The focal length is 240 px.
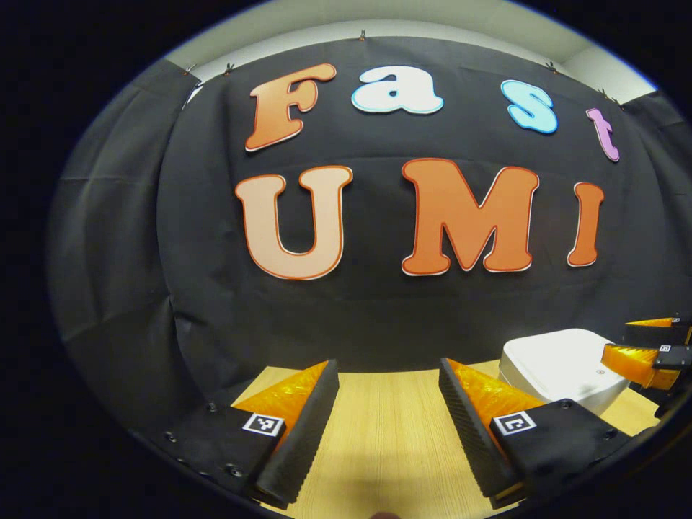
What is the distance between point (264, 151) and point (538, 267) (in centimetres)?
79.6

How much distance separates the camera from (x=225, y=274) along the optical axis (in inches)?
22.29

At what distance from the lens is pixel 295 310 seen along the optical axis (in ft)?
1.921

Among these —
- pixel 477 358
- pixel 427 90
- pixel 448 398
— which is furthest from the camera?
pixel 477 358

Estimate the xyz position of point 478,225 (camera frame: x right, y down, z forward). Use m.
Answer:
(0.313, -0.096, 0.478)

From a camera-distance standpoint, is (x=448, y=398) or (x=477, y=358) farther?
(x=477, y=358)

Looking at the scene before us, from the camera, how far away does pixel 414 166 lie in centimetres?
46.5

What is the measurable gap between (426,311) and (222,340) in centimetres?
59.3

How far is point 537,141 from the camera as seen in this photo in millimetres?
386

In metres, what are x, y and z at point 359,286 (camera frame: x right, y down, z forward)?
(0.031, 0.073, 0.546)

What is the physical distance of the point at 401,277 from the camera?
1.743 ft

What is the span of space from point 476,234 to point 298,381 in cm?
52.2

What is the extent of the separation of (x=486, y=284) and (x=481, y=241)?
0.427ft

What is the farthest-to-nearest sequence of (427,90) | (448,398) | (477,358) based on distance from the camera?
1. (477,358)
2. (427,90)
3. (448,398)

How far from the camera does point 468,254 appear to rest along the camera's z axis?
1.616 ft

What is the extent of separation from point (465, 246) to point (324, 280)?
348 mm

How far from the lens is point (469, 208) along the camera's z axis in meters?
0.473

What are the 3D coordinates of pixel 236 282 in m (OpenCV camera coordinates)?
(-0.300, 0.067, 0.578)

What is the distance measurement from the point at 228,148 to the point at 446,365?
2.233 ft

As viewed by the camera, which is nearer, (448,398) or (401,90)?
(448,398)

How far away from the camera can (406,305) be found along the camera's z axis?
0.553m

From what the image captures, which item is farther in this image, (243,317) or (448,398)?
(243,317)

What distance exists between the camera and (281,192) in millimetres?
503
